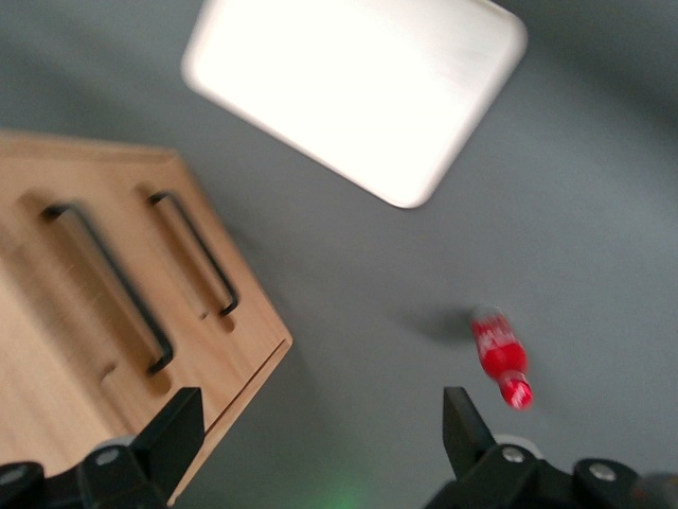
The camera sees the point at (x=173, y=130) at a depth of 60 cm.
From the look of it, the point at (x=385, y=136) is 55 cm from the camera.
The distance of the point at (x=357, y=417) from the point at (x=385, y=136) is about 43 cm.
